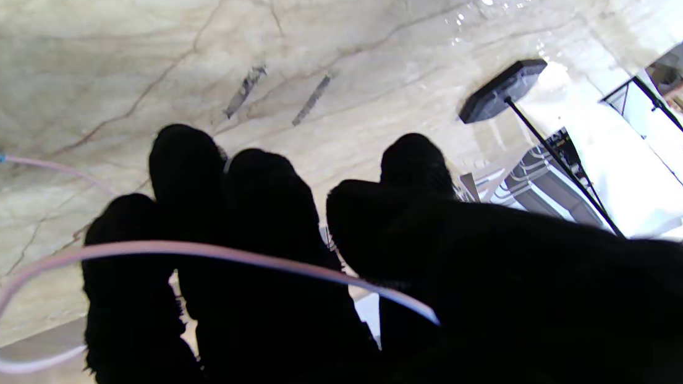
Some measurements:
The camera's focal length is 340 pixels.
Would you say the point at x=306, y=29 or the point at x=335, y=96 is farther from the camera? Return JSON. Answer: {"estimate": "point at x=335, y=96"}
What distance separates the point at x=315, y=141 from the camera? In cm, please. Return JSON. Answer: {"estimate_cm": 28.1}
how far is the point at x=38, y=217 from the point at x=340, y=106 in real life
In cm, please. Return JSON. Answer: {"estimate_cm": 20.6}
